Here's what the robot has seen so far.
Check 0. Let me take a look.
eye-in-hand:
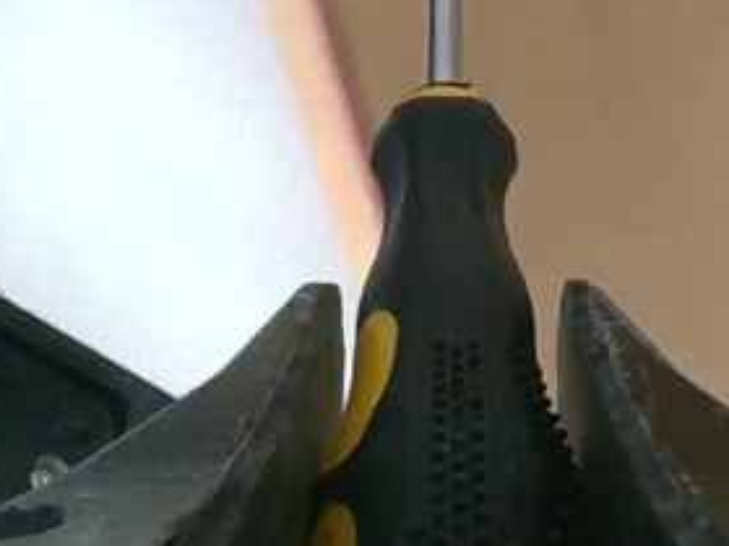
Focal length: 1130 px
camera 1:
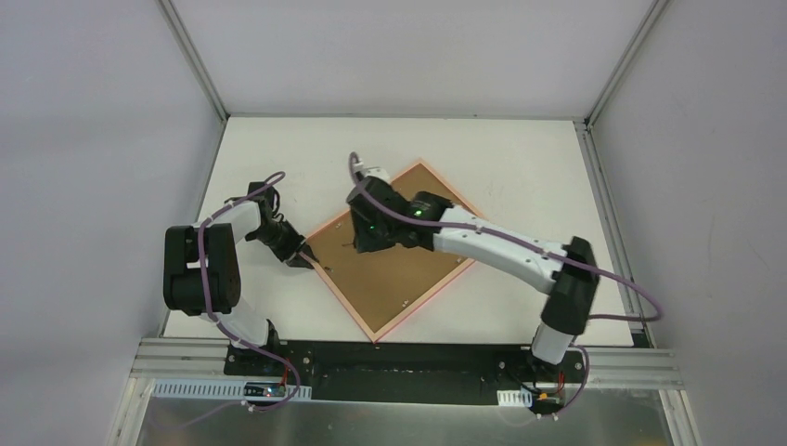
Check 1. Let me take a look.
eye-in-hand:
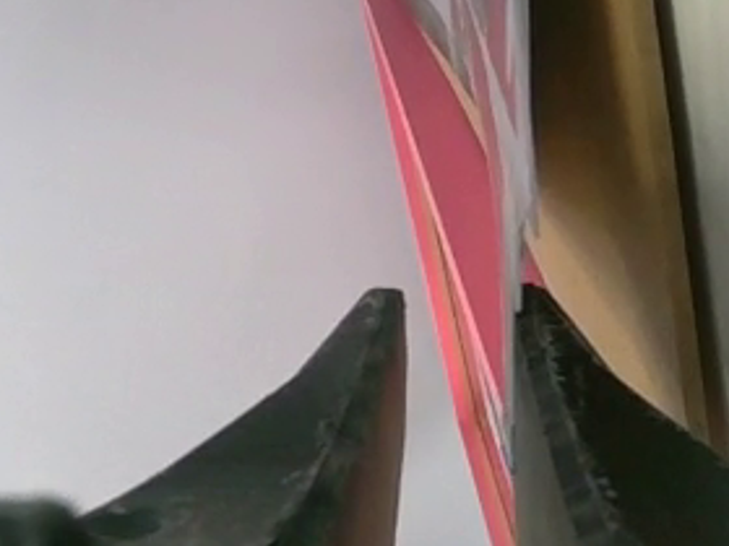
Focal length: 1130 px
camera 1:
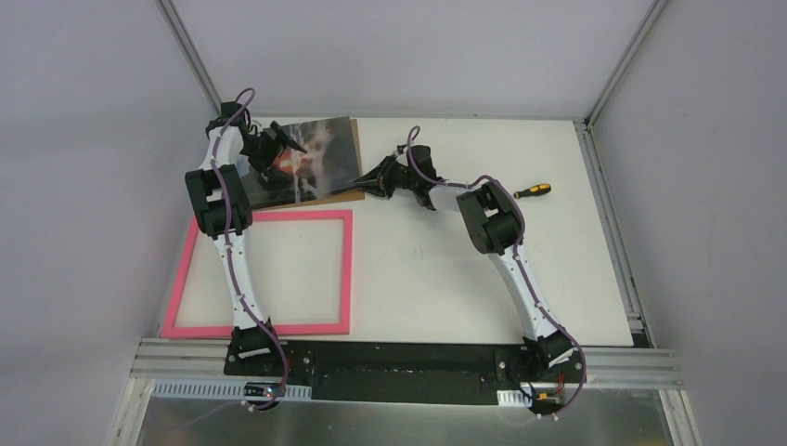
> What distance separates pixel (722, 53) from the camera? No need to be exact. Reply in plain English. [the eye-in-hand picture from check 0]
Seen from the camera, pixel (722, 53) lies at a depth of 28 cm.
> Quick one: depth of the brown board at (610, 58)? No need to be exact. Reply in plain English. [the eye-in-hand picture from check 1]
The brown board at (610, 58) lies at roughly 13 cm from the camera.
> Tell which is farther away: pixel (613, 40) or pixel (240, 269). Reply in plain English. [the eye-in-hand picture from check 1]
Of pixel (613, 40) and pixel (240, 269), the one with the larger depth is pixel (240, 269).
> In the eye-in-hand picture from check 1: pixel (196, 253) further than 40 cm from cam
Yes.
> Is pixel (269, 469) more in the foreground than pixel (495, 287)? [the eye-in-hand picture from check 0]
Yes.
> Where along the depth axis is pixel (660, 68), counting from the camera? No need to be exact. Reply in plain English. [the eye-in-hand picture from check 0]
Along the camera's viewing axis, pixel (660, 68) is 29 cm out.
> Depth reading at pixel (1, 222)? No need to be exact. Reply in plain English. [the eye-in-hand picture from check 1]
Along the camera's viewing axis, pixel (1, 222) is 67 cm out.
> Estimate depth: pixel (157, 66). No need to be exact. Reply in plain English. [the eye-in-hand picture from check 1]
The distance between the lens and pixel (157, 66) is 62 cm.
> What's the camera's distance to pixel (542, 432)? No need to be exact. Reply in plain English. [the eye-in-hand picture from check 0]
The distance from the camera to pixel (542, 432) is 11 cm.
